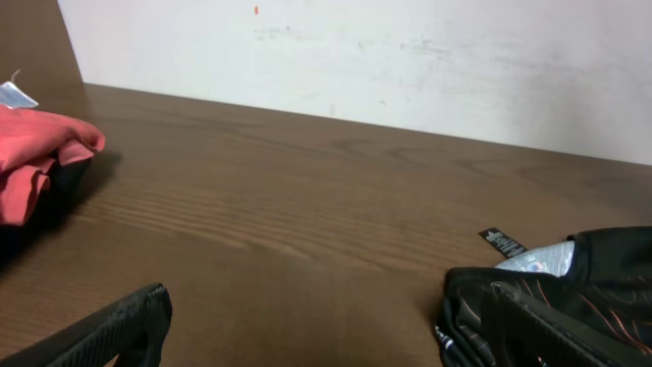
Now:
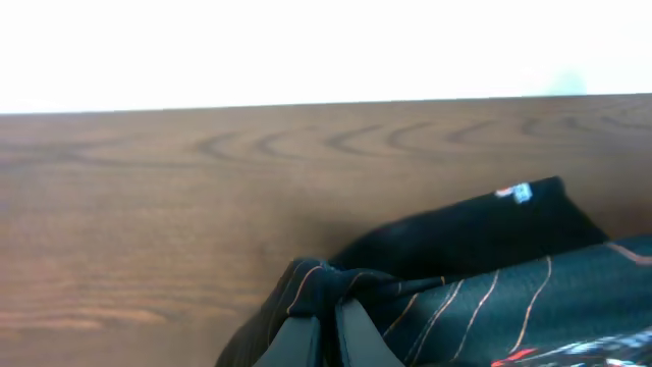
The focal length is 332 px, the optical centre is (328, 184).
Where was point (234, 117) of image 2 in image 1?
[367, 131]
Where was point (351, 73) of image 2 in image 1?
[483, 110]
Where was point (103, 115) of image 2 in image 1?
[256, 111]
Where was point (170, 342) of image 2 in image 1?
[313, 276]
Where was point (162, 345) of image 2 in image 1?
[306, 276]
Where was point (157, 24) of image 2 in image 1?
[331, 40]
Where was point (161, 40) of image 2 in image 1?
[329, 53]
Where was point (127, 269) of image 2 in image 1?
[274, 212]
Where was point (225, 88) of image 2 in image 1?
[365, 105]
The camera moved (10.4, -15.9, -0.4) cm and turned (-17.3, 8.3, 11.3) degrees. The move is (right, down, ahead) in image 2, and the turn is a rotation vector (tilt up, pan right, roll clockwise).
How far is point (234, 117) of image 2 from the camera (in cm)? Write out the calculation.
Same point in image 1: (367, 131)
Lens distortion: small
Corrected for the turn = (367, 131) rotated by (17.3, -8.3, -11.3) degrees = (297, 18)
Disparity in y = 18 − 117 = -99 px
Pixels from centre = 18 − 184 = -166 px
Depth = (focal length × move down − pixels from centre × move ahead) / disparity = (332 × (-15.9) − (-166) × (-0.4)) / (-99) = (-5278.8 − 66.4) / (-99) = -5345.2 / (-99) = 54.0 cm
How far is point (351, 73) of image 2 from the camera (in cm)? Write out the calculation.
Same point in image 1: (483, 110)
Lens distortion: small
Corrected for the turn = (483, 110) rotated by (17.3, -8.3, -11.3) degrees = (415, -27)
Disparity in y = -27 − 73 = -100 px
Pixels from centre = -27 − 184 = -211 px
Depth = (focal length × move down − pixels from centre × move ahead) / disparity = (332 × (-15.9) − (-211) × (-0.4)) / (-100) = (-5278.8 − 84.4) / (-100) = -5363.2 / (-100) = 53.6 cm
